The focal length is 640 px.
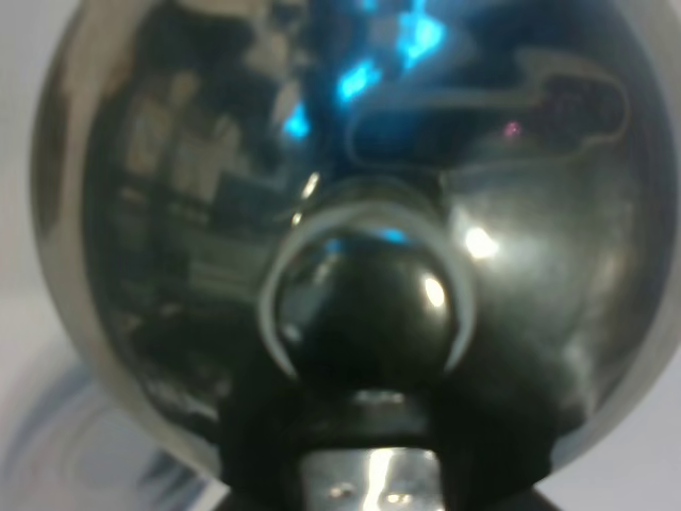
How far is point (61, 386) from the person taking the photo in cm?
20.6

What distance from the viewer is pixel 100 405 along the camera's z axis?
22.0cm

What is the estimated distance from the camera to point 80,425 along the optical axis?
8.56 inches

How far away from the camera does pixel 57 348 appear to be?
0.198m

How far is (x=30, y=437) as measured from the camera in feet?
0.672
